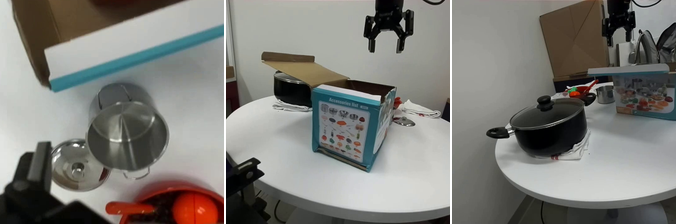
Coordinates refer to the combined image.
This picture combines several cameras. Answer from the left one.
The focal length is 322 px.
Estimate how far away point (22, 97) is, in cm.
42.6
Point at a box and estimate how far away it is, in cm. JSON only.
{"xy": [148, 34], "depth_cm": 22.0}
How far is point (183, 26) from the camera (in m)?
0.216
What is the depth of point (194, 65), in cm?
39.3
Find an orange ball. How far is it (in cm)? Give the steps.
Pixel: (195, 209)
Edges: (172, 211), (217, 206)
Span in the image = √((217 - 172)² + (211 - 206)²) = 45 px
Actual span ≈ 5.8 cm
Distance from the camera = focal length × actual span / span in the image = 322 × 5.8 / 45 = 41.5 cm
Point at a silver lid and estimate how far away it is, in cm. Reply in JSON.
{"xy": [78, 172], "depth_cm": 46.8}
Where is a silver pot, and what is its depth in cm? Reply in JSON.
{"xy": [127, 130], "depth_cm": 43.3}
